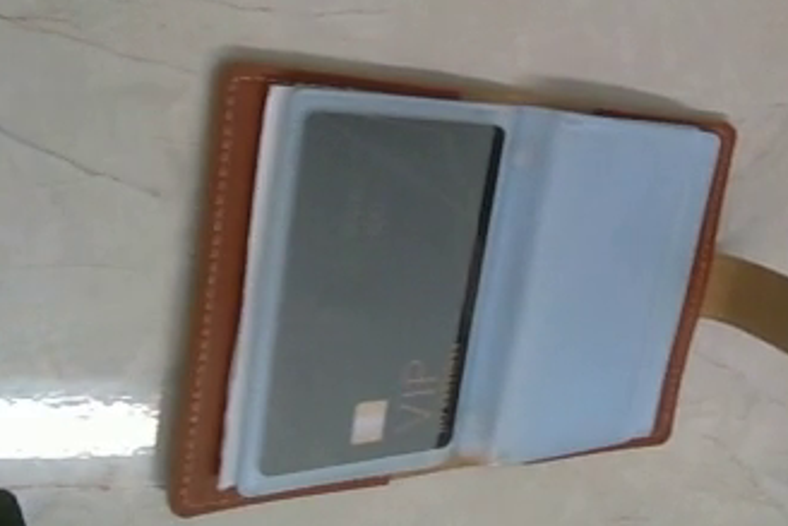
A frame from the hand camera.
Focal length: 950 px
What's the camera's distance to the card holder seen at (457, 277) (centimeters)? Answer in a sentence. Answer: From where the picture was taken, the card holder seen at (457, 277) is about 23.3 cm away.
Estimate the distance between the camera and the grey credit card seen at (392, 193). Measure in centimeters. Answer in a sentence. Answer: The camera is separated from the grey credit card seen at (392, 193) by 21.7 cm.
How far would I have to move to get from the card holder seen at (457, 277) to the grey credit card seen at (392, 193) in a straight line (centimeters)? Answer in a sentence. Answer: Measured in 3D, the distance from the card holder seen at (457, 277) to the grey credit card seen at (392, 193) is 3.0 cm.
What's your best estimate of how long the grey credit card seen at (392, 193) is (centimeters)? Answer in a sentence. Answer: From one end to the other, the grey credit card seen at (392, 193) is roughly 8.5 cm.
